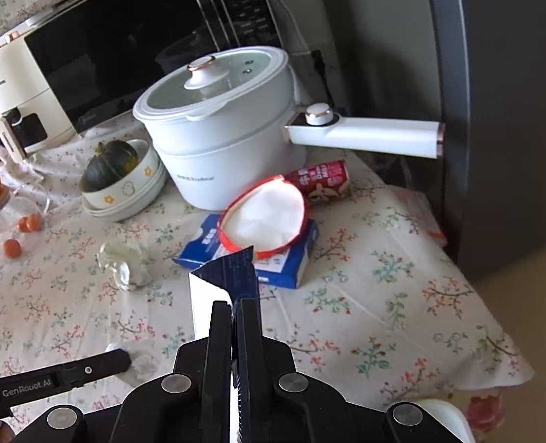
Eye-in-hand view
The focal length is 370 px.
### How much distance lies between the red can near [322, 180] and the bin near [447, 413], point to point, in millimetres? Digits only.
308

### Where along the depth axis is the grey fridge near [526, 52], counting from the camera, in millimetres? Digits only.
334

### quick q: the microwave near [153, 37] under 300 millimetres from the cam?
No.

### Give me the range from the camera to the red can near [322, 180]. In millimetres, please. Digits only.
455

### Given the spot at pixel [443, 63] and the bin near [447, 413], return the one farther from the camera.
spot at pixel [443, 63]

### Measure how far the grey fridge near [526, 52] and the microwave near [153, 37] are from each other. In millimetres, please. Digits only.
573

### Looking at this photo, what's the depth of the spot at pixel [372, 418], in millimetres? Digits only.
61

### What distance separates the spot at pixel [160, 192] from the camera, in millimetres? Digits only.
609

